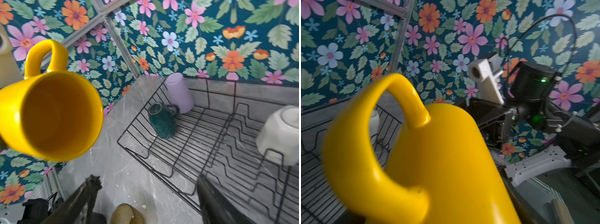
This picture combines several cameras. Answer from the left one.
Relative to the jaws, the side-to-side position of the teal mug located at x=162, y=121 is 60 millimetres right.
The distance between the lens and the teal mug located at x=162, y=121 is 404 millimetres.
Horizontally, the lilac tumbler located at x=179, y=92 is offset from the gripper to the right.
